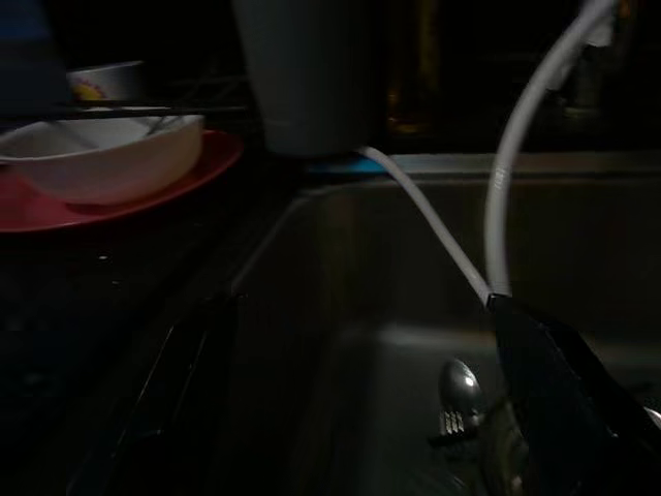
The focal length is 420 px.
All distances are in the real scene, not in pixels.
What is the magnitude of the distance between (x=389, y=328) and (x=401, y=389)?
6.3 centimetres

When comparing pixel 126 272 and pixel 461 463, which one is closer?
pixel 126 272

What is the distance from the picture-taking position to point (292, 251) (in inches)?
13.88

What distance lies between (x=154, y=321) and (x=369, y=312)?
272 mm

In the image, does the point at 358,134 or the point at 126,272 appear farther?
the point at 358,134

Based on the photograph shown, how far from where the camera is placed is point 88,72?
46.7cm

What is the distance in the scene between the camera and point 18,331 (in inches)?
7.38

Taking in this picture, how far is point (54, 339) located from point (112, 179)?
140mm

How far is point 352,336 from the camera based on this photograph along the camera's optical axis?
1.444 ft

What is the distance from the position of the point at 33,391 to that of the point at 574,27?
328mm

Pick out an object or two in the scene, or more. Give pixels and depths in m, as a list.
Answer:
- fork (451,422): 0.378 m
- spoon (460,385): 0.393 m

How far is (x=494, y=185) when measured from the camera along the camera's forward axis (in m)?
0.25

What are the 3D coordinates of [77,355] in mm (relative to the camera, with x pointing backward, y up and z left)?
(-171, -48, 103)

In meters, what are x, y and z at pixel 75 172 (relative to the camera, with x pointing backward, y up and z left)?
(-0.278, 0.046, 0.169)

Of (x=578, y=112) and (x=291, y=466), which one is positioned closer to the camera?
(x=291, y=466)

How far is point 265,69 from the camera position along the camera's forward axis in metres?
0.35

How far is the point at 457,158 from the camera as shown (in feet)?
1.27

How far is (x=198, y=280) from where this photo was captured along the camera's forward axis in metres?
0.24
